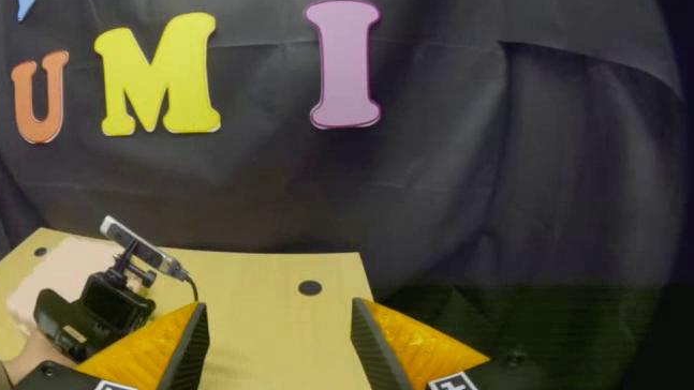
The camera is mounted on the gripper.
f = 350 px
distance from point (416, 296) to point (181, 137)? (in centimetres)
Just about 86.6 centimetres.

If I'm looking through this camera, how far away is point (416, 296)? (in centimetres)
About 106.4 centimetres from the camera.

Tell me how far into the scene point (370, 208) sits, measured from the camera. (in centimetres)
Roughly 91.7 centimetres.

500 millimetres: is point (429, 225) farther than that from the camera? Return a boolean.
true

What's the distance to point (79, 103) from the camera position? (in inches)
It's 28.3 inches away.

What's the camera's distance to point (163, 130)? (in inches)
Somewhere near 30.9 inches.

